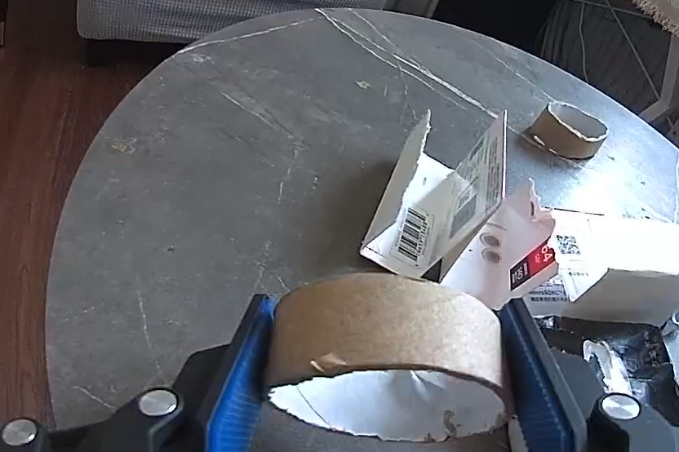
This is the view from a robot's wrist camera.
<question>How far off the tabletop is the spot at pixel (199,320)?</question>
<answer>0.0 cm</answer>
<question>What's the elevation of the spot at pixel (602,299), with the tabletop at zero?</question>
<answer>3.0 cm</answer>
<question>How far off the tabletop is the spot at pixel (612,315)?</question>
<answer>2.3 cm</answer>
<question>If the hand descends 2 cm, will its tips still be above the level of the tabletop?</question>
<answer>yes</answer>
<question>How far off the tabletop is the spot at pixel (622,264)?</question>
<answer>4.6 cm</answer>
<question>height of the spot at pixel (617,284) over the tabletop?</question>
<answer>4.0 cm</answer>
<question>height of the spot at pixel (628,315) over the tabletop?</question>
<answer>2.4 cm</answer>
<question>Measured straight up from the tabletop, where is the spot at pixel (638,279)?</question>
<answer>4.4 cm</answer>
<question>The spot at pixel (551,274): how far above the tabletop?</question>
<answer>2.8 cm</answer>
